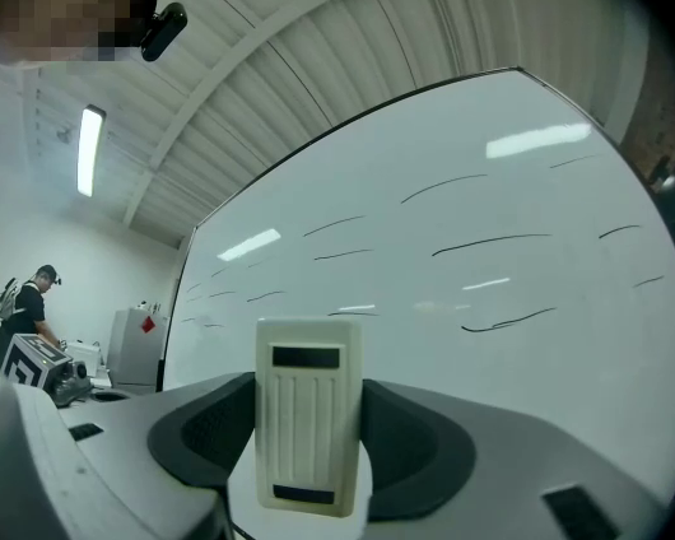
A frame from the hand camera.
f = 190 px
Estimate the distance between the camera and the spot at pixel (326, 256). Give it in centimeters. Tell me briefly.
Somewhere near 29.2cm.
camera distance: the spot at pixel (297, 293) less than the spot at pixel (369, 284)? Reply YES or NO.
NO
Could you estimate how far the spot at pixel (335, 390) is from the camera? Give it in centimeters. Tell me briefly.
It's roughly 8.0cm from the lens.
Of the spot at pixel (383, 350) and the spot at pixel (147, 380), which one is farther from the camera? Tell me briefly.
I'd go with the spot at pixel (147, 380).
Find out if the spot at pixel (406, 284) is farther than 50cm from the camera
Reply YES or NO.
NO
